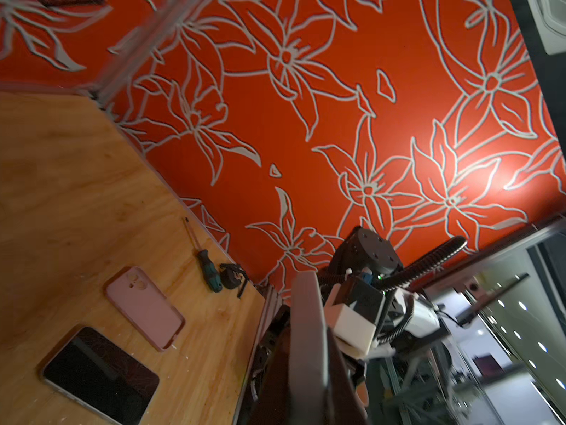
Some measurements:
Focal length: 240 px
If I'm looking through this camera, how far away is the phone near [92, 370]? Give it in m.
Somewhere near 0.335 metres.
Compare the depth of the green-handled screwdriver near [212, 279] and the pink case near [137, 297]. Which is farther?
Probably the green-handled screwdriver.
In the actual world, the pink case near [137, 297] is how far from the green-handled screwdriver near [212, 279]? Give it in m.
About 0.174 metres, straight-line.
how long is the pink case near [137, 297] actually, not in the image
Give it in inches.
It measures roughly 5.9 inches.
